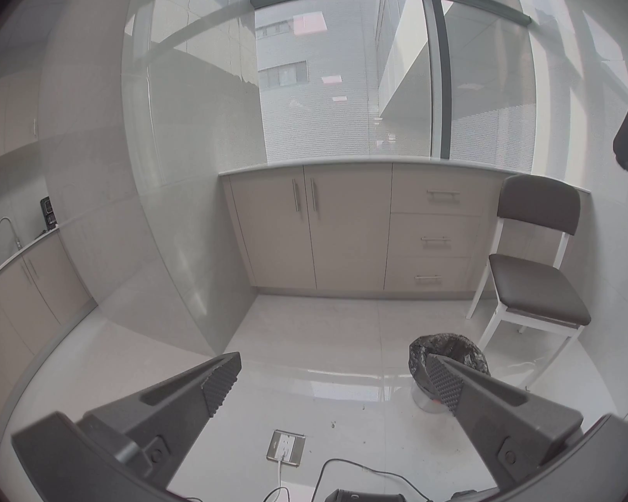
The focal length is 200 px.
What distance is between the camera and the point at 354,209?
877 millimetres

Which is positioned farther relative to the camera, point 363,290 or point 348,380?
point 363,290

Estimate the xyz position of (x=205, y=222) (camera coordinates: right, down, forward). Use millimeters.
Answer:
(-482, -126, 831)

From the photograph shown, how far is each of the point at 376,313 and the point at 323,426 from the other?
2.136 ft

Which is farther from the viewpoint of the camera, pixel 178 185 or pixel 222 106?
pixel 222 106

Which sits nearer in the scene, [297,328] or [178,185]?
[178,185]

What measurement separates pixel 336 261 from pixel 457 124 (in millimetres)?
1136

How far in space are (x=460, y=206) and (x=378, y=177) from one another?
1.316 feet

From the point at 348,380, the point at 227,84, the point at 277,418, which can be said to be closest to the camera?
the point at 277,418

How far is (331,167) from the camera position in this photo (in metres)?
0.81

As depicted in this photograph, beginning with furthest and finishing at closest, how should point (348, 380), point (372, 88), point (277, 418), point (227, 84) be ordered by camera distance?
point (372, 88) > point (227, 84) > point (348, 380) > point (277, 418)

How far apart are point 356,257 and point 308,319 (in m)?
0.44

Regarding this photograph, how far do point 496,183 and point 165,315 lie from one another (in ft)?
5.31

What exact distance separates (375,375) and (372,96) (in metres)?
1.51

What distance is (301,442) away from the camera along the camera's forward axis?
0.52 meters

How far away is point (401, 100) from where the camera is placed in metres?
0.99

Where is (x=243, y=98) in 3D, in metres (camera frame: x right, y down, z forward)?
(-0.432, -0.913, 1.001)

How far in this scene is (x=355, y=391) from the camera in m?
0.69

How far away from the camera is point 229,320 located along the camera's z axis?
98.9 cm

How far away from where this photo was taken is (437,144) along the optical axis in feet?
3.35

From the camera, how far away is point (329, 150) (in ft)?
4.07

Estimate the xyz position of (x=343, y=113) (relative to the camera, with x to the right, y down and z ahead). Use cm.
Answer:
(17.4, -86.7, 111.1)

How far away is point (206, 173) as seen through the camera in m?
0.81
